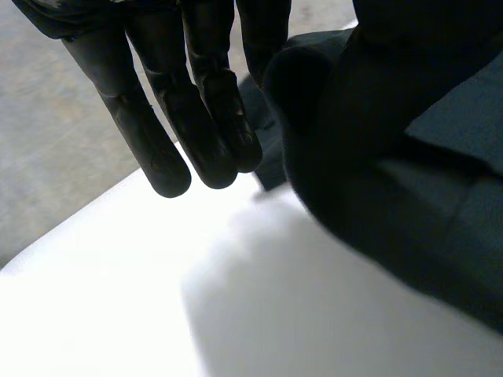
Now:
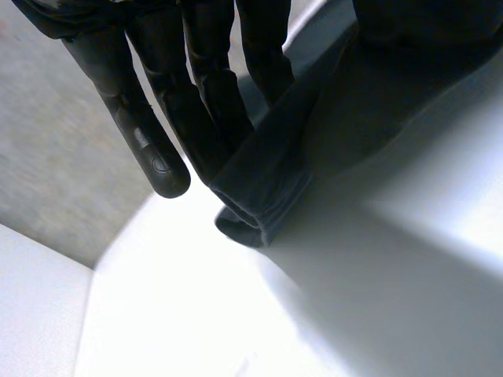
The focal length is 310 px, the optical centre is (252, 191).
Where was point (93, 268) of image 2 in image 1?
[3, 266]
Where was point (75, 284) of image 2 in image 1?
out of view
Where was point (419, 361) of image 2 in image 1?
out of view
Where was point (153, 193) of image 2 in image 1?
[111, 188]
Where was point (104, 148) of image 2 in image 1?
[65, 117]
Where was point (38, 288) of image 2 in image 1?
out of view
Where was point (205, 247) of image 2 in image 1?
[176, 253]
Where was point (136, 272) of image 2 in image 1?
[58, 278]
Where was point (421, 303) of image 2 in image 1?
out of view
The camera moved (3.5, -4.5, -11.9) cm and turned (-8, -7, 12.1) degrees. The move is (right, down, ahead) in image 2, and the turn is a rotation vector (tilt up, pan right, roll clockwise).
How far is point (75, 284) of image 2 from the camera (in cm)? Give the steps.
Match in image 1: out of view, so can't triangulate
Depth by eye ≈ 61.6 cm
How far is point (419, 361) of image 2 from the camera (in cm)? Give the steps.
Match in image 1: out of view, so can't triangulate
Depth by eye ≈ 14.8 cm
